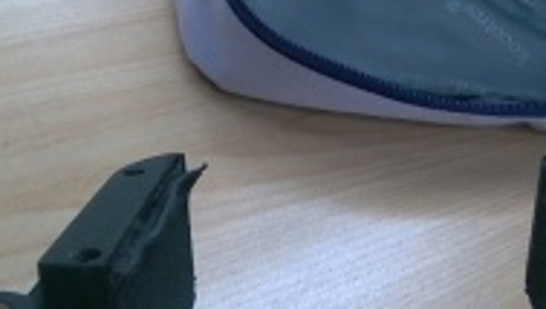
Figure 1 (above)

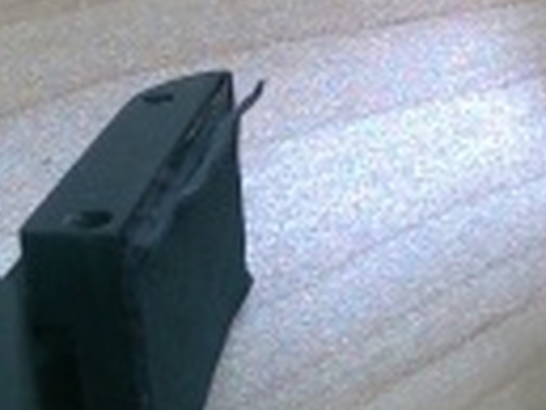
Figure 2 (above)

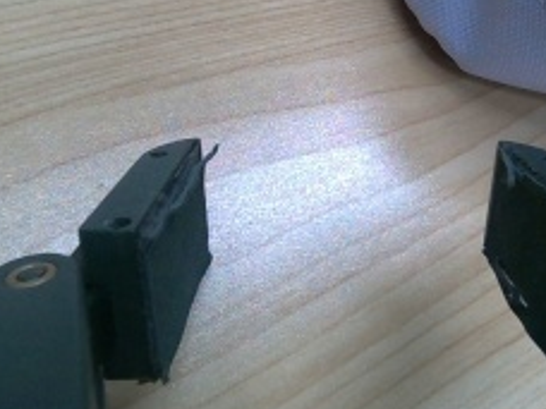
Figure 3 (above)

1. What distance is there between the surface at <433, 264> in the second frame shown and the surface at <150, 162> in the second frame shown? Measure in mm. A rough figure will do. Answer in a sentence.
The distance from the surface at <433, 264> in the second frame shown to the surface at <150, 162> in the second frame shown is 48 mm.
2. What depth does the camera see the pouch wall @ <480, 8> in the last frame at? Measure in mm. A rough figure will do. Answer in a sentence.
The pouch wall @ <480, 8> in the last frame lies at roughly 123 mm from the camera.
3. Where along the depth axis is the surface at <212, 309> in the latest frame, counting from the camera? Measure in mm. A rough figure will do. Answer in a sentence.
In camera coordinates, the surface at <212, 309> in the latest frame has a depth of 104 mm.
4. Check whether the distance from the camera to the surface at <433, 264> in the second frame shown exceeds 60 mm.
yes
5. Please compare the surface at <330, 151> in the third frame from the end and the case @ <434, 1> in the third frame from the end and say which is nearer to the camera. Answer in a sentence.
The surface at <330, 151> in the third frame from the end and the case @ <434, 1> in the third frame from the end differ in depth, and the closer of them is the surface at <330, 151> in the third frame from the end.
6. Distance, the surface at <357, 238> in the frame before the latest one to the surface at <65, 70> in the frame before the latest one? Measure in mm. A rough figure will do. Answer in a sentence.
The real-world distance between the surface at <357, 238> in the frame before the latest one and the surface at <65, 70> in the frame before the latest one is approximately 40 mm.
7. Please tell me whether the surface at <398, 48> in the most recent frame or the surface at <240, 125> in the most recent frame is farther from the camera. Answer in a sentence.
Checking the surface at <398, 48> in the most recent frame against the surface at <240, 125> in the most recent frame, the farther from the camera turns out to be the surface at <398, 48> in the most recent frame.
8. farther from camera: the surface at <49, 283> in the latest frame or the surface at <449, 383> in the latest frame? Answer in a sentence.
Between the surface at <49, 283> in the latest frame and the surface at <449, 383> in the latest frame, the greater distance from the camera belongs to the surface at <449, 383> in the latest frame.
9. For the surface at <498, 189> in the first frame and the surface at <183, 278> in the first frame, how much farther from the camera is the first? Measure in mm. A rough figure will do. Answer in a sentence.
Along the optical axis, the surface at <498, 189> in the first frame lies beyond the surface at <183, 278> in the first frame by 139 mm.
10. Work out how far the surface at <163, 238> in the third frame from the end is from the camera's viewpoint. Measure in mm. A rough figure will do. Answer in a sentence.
The z-distance from the camera to the surface at <163, 238> in the third frame from the end is 89 mm.
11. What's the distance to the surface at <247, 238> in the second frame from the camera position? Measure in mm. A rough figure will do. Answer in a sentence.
Judging by eye, the surface at <247, 238> in the second frame is 110 mm from the camera.
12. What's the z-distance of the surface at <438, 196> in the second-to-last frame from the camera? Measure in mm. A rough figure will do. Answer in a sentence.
Measured from the camera, the surface at <438, 196> in the second-to-last frame is 116 mm away.
